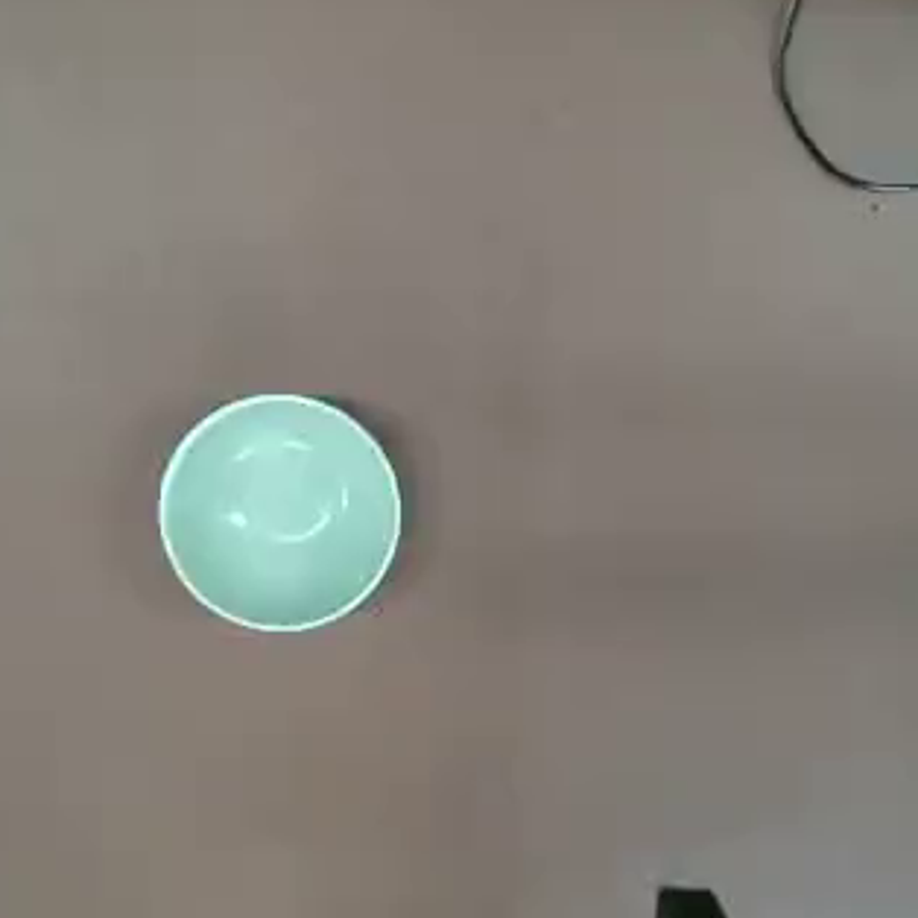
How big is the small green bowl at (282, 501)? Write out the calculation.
True size ≈ 12.3 cm
Edges: (159, 513), (401, 513)
Size in pixels = 401 - 159 = 242 px
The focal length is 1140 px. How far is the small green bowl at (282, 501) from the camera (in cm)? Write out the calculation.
Distance = focal length × true size / size in pixels = 1140 × 12.3 / 242 = 57.9 cm
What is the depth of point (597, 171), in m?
0.591
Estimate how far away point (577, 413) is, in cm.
61.6
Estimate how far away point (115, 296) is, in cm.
59.5
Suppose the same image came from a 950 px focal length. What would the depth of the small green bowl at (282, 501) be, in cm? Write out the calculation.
Distance = focal length × true size / size in pixels = 950 × 12.3 / 242 = 48.3 cm
